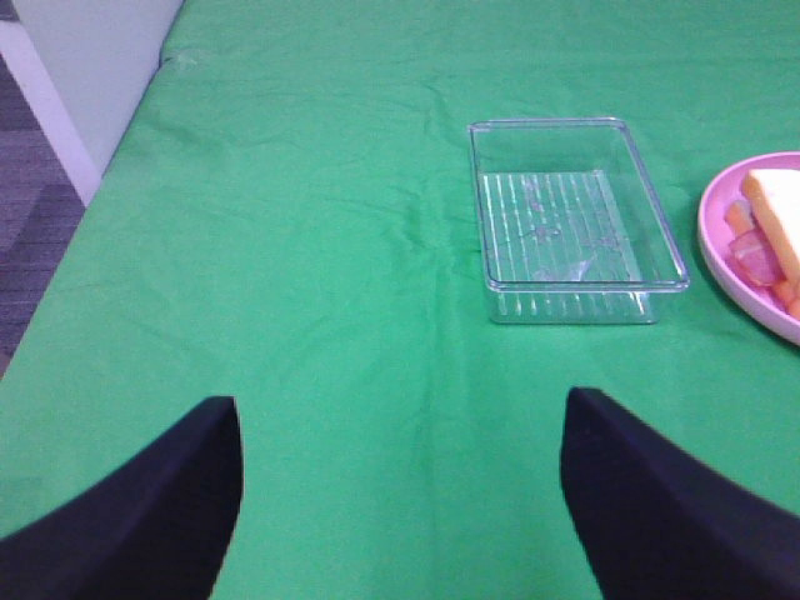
Q1. Under 30 in from my fingertips to the plate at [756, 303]? (Y/N)
A1. Y

